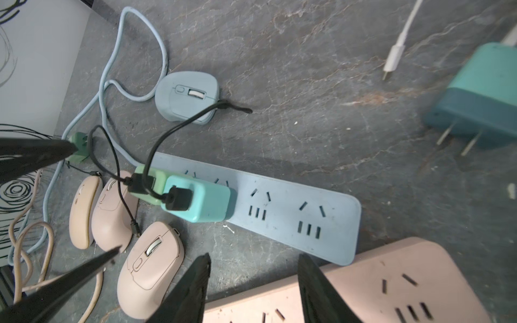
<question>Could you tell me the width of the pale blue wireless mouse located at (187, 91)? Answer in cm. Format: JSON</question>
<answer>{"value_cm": 8.3}</answer>
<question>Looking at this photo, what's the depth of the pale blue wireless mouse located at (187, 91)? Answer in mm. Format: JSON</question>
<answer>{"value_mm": 212}</answer>
